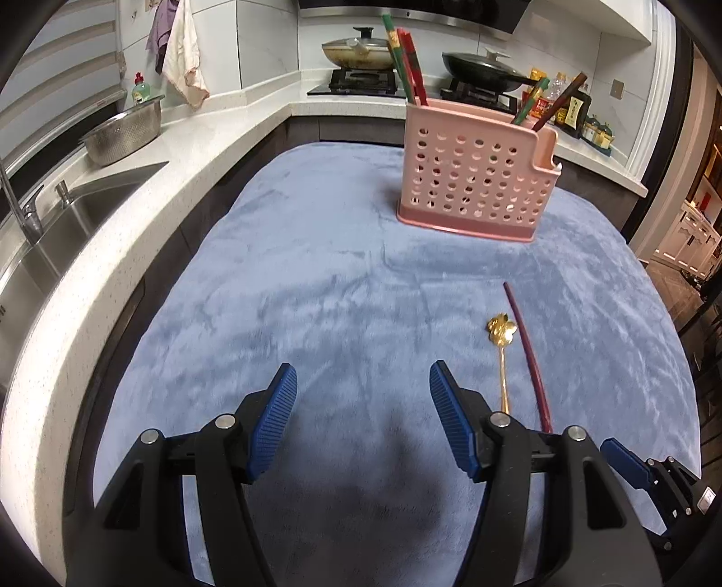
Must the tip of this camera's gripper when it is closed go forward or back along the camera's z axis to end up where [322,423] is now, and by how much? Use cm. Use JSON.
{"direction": "forward", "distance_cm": 4.0}

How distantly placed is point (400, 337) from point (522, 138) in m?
0.228

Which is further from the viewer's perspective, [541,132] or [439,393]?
[541,132]

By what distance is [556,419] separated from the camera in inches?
6.58

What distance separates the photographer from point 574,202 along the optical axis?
0.412 meters

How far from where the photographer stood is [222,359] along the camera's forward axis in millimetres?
196

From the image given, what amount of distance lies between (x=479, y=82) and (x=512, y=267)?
2.718ft

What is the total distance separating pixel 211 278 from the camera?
259 mm

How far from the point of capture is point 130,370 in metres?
0.185

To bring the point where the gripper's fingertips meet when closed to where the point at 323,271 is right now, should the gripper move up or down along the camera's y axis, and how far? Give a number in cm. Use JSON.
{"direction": "up", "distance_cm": 5.6}

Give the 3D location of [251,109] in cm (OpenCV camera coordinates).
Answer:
(-29.3, -48.8, 57.6)

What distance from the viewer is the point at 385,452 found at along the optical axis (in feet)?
0.528

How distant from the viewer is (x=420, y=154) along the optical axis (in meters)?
0.257

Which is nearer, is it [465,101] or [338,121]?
[338,121]

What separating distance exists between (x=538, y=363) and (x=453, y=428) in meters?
0.169

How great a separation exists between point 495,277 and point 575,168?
76.6cm

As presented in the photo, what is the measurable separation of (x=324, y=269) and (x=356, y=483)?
0.617 feet

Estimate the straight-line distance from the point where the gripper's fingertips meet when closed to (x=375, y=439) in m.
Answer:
0.072

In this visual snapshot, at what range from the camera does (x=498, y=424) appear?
71 mm

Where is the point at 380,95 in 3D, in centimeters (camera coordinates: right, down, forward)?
(5.5, -58.2, 66.8)

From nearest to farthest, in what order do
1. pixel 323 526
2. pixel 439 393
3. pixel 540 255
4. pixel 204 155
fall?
pixel 439 393
pixel 323 526
pixel 540 255
pixel 204 155

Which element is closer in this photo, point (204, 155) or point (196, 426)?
point (196, 426)

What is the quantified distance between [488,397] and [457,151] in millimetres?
230

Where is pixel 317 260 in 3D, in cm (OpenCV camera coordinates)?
(-4.3, -3.2, 27.2)

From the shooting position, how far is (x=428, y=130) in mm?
233

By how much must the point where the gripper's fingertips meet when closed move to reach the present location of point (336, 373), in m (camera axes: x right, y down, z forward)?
(-0.018, 0.023, 0.066)

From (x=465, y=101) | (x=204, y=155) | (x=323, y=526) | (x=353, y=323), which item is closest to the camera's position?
(x=323, y=526)
